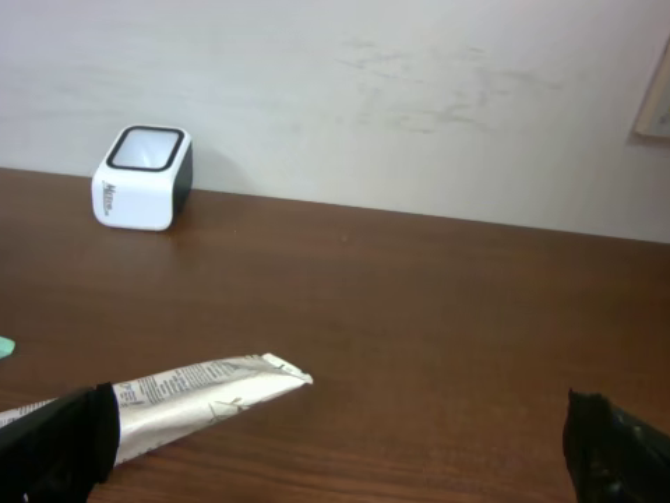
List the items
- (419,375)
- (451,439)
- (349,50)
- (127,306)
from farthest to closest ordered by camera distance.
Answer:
(349,50) → (127,306) → (419,375) → (451,439)

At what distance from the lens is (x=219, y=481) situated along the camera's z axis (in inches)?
10.33

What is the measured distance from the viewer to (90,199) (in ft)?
1.906

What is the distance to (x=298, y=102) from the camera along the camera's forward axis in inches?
22.64

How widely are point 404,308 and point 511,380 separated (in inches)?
4.57

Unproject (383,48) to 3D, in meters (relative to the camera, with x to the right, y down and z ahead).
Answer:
(0.057, -0.242, 0.538)

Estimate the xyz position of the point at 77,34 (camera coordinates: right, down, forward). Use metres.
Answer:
(-0.321, -0.271, 0.554)

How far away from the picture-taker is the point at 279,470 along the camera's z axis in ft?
0.894

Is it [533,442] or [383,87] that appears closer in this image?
[533,442]

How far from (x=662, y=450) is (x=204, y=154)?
2.020 ft

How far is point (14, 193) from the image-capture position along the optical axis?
1.893ft

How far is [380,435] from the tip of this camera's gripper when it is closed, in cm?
22.7

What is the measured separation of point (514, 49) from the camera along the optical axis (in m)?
0.527

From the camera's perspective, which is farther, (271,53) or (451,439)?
(271,53)

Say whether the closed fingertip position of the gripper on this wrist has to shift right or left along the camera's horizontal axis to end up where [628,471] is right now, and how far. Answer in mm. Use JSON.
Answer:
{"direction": "right", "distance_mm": 50}

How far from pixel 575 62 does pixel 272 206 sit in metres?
0.408

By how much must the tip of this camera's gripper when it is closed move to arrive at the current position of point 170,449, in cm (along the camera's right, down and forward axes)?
(-10.0, 8.8, 18.3)

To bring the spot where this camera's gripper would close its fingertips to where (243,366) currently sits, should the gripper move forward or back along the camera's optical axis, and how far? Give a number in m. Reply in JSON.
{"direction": "forward", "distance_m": 0.205}

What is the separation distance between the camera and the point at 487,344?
398mm

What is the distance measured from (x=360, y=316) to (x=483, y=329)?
0.373 feet

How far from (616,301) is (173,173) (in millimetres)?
503

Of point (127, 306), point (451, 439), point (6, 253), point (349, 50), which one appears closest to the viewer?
point (451, 439)

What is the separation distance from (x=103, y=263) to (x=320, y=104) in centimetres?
31.7

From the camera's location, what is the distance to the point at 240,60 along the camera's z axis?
0.556 meters

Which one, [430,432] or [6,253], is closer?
[430,432]

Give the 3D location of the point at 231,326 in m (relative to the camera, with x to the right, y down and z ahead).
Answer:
(-0.089, 0.064, 0.386)

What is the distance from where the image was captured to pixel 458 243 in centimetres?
56.5
